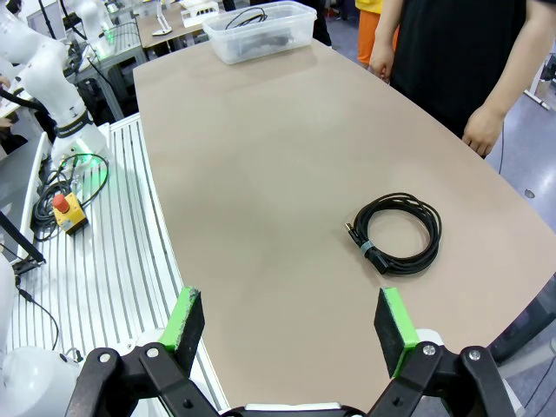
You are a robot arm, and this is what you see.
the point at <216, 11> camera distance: 1694 millimetres
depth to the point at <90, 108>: 2074 millimetres
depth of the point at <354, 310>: 390 millimetres
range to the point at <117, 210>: 738 millimetres
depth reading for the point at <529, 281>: 375 millimetres
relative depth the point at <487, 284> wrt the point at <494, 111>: -174 millimetres
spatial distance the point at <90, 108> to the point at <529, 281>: 2707 millimetres
